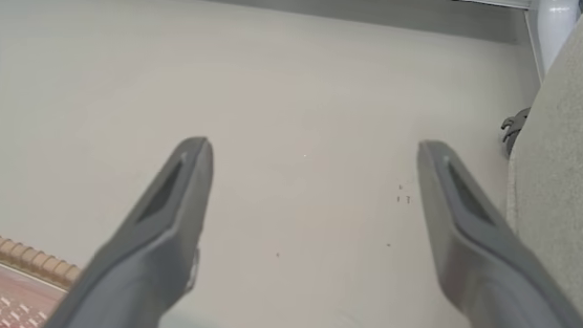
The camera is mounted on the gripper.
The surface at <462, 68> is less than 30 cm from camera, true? No
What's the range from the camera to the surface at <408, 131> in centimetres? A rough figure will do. 51 cm
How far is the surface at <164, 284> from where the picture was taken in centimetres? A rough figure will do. 9 cm
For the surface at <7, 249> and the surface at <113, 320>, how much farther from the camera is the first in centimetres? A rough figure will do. 18 cm
